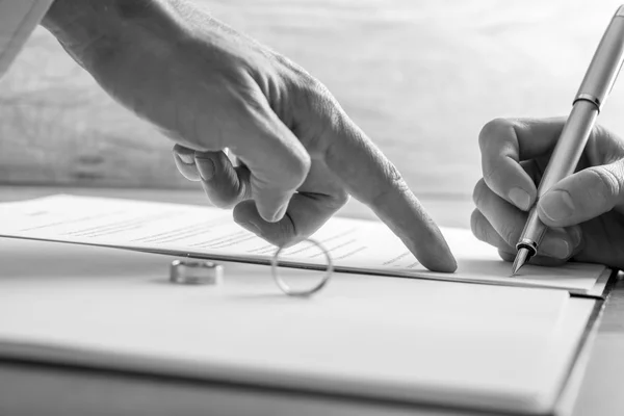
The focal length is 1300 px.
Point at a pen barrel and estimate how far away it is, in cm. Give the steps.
Position in the image: (560, 166)
Opposite edges: (524, 248), (589, 102)
Apparent size = sqrt((589 - 524)^2 + (248 - 102)^2) = 160 px
Physical size: about 7.0 cm
Depth = focal length * physical size / apparent size = 1300 * 7.0 / 160 = 56.9 cm
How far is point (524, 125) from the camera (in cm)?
60.5
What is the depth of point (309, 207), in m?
0.58
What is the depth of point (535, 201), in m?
0.57
